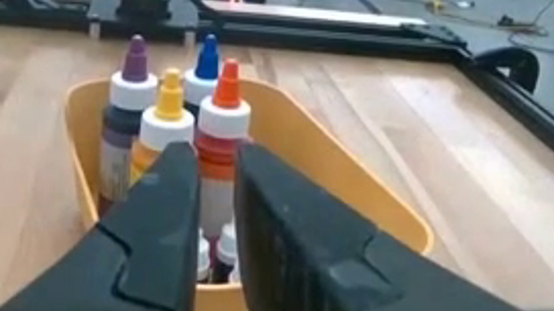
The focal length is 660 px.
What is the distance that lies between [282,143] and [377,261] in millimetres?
354

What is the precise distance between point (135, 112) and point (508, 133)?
0.413m

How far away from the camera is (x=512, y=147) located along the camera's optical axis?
625 mm

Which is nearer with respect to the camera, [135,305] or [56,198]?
[135,305]

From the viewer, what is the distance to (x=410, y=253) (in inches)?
2.97

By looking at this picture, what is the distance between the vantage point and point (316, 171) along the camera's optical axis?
393 mm

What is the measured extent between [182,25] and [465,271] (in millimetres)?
421

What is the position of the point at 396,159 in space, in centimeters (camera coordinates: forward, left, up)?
(56.5, -9.2, -0.2)

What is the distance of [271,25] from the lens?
2.676 ft

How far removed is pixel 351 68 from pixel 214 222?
44.5 cm

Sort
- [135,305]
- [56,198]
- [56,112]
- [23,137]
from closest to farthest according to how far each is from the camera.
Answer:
[135,305]
[56,198]
[23,137]
[56,112]

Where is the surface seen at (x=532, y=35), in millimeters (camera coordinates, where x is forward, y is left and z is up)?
(4246, -1499, 734)

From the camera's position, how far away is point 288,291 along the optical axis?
0.271ft

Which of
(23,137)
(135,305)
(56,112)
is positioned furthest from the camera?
(56,112)

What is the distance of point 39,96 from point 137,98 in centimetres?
24.3

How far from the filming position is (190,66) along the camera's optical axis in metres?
0.682

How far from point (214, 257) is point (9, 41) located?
437 mm

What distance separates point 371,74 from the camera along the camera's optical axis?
2.444 ft

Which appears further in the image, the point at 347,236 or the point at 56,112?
the point at 56,112

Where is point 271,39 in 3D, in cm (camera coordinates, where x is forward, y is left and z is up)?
(77.5, 0.8, 13.6)

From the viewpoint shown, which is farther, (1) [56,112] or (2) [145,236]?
(1) [56,112]

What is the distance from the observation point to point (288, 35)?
0.782 metres

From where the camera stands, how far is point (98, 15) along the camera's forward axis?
2.334ft
